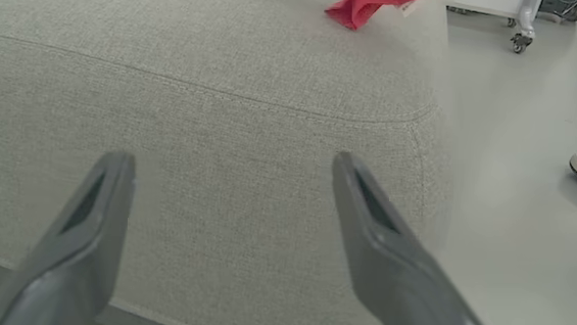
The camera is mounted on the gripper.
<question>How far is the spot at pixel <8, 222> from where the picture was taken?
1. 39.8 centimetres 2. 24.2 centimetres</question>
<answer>1.</answer>
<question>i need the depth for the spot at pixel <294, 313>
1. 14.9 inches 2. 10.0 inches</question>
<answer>1.</answer>
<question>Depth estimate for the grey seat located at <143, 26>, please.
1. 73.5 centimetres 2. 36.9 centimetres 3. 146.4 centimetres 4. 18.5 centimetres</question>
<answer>2.</answer>
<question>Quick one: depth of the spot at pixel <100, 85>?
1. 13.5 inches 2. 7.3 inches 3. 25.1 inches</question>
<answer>1.</answer>
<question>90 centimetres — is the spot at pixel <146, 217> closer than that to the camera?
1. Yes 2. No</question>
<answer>1.</answer>
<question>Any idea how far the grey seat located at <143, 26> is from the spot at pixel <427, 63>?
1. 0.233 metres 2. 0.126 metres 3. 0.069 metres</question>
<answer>1.</answer>
